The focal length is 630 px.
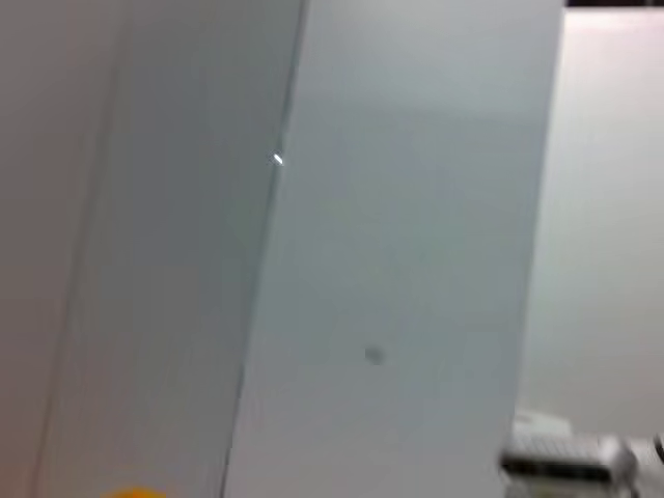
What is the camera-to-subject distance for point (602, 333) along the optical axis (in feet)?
8.759

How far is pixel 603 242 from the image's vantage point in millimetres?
2493

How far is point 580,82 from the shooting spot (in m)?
2.060

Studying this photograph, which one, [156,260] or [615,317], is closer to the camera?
[156,260]

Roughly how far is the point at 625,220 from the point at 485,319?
5.388ft

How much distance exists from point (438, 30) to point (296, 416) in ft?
2.232

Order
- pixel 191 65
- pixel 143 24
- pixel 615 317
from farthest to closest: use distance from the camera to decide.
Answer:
1. pixel 615 317
2. pixel 191 65
3. pixel 143 24

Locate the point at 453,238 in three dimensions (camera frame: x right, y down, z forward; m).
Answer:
(0.206, -0.022, 1.009)

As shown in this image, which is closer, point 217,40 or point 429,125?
point 217,40

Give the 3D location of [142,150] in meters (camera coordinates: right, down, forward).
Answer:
(-0.212, -0.118, 0.740)

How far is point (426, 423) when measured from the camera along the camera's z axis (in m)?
0.968

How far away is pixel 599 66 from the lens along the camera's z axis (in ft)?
6.635

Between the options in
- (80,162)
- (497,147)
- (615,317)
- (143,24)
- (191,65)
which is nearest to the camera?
(80,162)

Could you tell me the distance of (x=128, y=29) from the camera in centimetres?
71.2

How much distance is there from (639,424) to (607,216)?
2.906 feet

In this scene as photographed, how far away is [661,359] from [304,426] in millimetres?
2003

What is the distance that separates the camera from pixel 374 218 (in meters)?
1.035

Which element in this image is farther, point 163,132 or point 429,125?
point 429,125

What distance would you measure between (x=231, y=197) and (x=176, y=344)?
23.5cm

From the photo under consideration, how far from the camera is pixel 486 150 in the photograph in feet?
3.356

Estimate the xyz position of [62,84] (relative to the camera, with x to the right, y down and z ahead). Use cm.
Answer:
(-25.7, -16.4, 62.7)

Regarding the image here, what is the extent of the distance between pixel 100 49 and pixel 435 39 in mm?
597

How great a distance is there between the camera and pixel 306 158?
1070 millimetres
